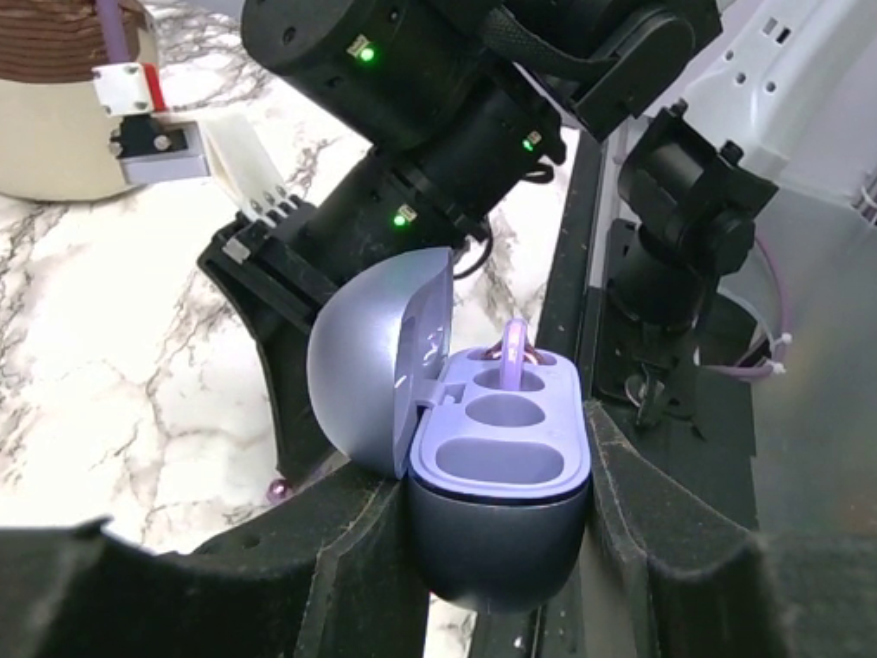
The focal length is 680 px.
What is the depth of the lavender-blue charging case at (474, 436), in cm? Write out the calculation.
Real size ≈ 5.5 cm
Edge pixels: (362, 271), (568, 575)
Apparent size = √((568 − 362)² + (575 − 271)²) = 367 px
Distance = focal length × real size / apparent size = 680 × 5.5 / 367 = 10.2 cm
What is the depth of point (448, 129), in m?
0.26
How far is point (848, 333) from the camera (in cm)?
56.4
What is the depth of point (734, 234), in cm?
40.2
